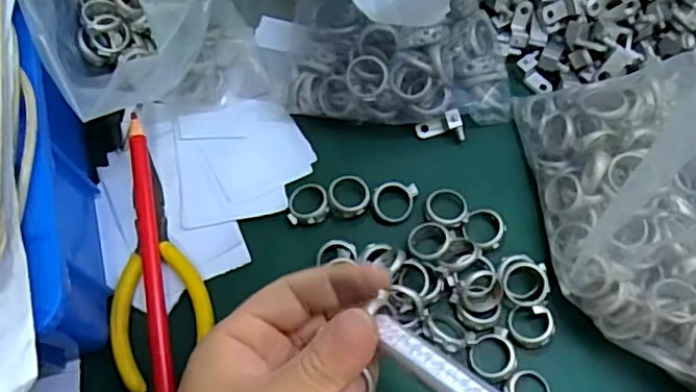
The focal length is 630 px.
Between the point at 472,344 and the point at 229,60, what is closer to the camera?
the point at 472,344

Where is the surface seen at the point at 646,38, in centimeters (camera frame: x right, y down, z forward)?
(16.2, -8.5, 34.3)

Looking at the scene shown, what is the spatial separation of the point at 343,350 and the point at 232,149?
0.157 metres

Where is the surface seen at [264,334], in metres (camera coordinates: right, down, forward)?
(-0.033, 0.054, 0.247)

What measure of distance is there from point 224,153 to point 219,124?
20 millimetres

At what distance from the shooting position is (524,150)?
335mm

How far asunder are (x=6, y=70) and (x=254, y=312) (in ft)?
0.443

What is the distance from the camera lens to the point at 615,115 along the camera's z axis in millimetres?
302

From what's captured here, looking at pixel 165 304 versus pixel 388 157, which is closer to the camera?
pixel 165 304

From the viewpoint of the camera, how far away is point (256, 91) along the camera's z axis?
0.355 m

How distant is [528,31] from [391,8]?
0.277 feet

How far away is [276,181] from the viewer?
0.330 metres

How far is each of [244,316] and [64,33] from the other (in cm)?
17.0

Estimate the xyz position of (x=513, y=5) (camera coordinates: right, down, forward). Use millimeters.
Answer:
(92, -106, 355)

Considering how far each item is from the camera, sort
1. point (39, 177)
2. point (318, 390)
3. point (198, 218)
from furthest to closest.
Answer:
1. point (198, 218)
2. point (39, 177)
3. point (318, 390)

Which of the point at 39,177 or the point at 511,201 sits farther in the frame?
the point at 511,201

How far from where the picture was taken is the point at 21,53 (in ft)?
0.853

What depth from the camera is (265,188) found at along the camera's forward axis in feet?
1.077

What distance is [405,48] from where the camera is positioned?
32.3 centimetres

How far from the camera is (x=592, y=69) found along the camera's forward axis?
34.3 cm

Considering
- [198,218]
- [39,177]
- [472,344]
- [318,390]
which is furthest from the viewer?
[198,218]

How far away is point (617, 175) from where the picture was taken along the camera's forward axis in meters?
0.299

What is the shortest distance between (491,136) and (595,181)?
0.069 m
